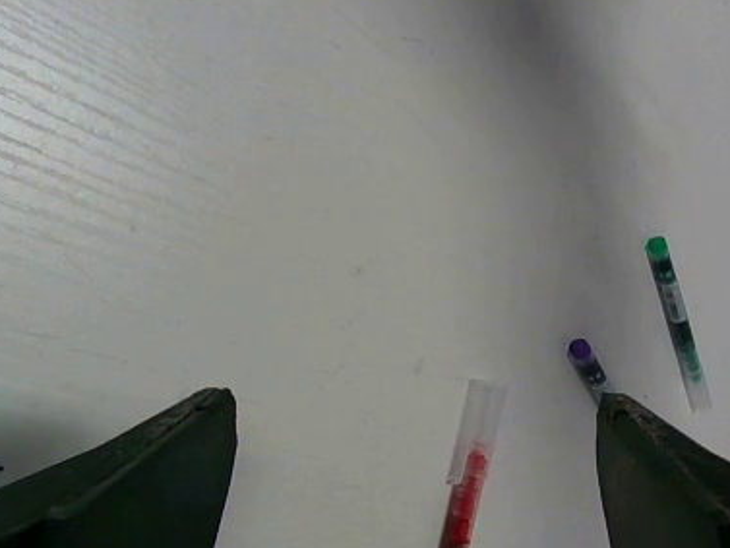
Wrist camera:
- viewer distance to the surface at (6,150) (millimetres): 182
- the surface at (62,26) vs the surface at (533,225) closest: surface at (62,26)
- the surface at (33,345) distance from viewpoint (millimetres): 187
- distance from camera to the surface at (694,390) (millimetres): 469
